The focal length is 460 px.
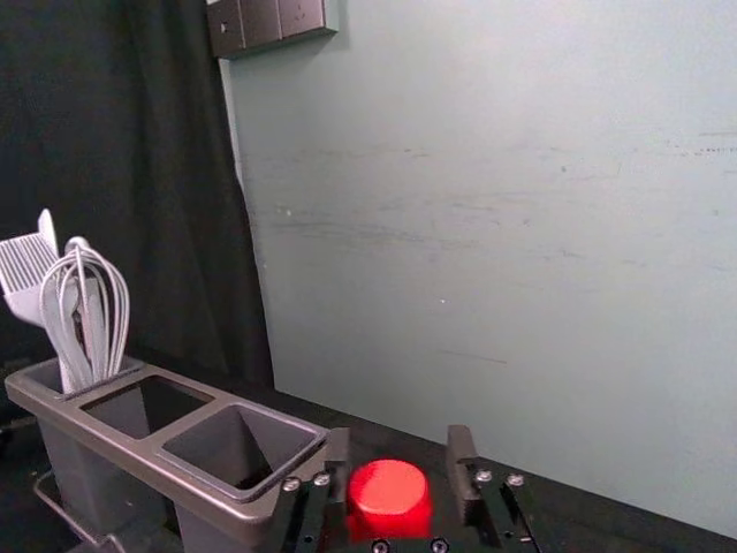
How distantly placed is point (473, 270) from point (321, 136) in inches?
13.85

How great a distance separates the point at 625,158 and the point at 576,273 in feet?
0.526

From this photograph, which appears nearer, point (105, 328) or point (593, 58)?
point (105, 328)

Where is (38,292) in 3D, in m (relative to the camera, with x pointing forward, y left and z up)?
(0.267, 0.196, -0.009)

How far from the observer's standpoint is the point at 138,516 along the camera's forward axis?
0.973 feet

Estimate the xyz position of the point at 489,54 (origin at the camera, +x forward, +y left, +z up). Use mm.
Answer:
(606, -164, 300)

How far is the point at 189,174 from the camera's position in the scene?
2.826 feet

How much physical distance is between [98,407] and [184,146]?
0.701 m

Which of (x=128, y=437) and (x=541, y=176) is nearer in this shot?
(x=128, y=437)

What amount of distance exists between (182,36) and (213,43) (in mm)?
53

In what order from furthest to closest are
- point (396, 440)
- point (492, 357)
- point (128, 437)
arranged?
point (492, 357) > point (396, 440) > point (128, 437)

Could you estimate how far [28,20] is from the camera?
67.1 cm

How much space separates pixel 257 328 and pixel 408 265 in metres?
0.393

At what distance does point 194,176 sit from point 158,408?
27.71 inches

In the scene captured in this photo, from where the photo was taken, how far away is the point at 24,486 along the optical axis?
1.388ft

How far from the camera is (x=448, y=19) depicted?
0.622 metres

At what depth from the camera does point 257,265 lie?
0.975 metres

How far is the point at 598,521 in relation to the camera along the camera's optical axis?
0.348 m

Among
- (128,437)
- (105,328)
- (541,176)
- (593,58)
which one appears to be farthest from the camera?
(541,176)

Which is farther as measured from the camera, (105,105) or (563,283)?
(105,105)

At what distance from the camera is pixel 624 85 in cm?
53.3

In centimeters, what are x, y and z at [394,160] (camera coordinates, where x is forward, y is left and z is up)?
(72.9, -4.3, 18.8)

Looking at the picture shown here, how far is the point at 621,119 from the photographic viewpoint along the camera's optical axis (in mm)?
545
